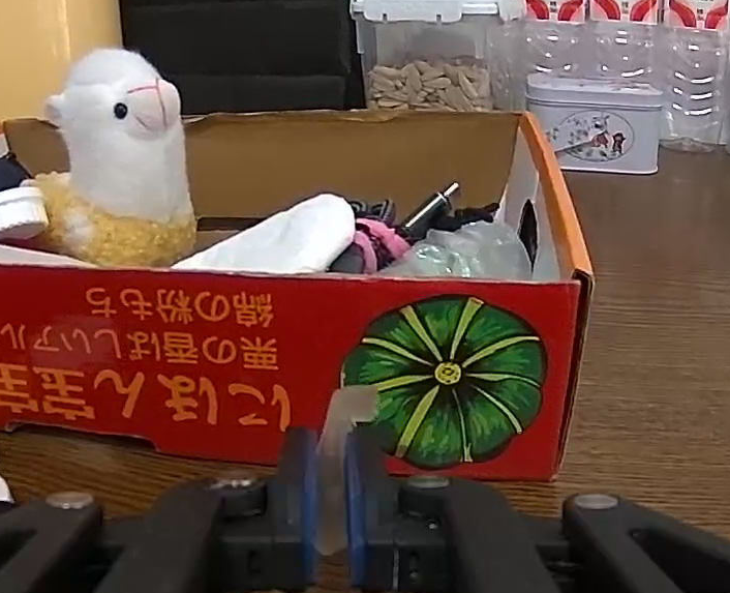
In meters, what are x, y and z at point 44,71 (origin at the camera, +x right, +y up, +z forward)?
(-0.233, 0.163, 0.510)

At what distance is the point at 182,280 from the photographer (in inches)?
8.45

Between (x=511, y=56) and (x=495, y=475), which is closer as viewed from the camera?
(x=495, y=475)

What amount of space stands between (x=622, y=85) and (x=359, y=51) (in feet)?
0.70

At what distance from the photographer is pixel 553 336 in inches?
8.23

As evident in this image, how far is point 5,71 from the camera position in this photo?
50.3 centimetres

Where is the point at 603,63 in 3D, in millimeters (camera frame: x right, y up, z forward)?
(199, 190, 596)

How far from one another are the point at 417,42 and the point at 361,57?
0.05 m

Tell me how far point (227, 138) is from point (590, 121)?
0.27 meters

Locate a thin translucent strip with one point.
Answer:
[344, 413]

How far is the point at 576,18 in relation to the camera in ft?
1.93

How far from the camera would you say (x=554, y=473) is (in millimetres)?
232

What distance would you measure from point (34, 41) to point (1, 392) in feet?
1.15

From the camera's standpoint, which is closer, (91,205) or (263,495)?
(263,495)

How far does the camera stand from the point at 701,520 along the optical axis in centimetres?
21.3

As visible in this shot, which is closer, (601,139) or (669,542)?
(669,542)

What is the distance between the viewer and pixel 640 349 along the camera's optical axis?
1.021 feet

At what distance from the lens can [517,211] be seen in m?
0.37
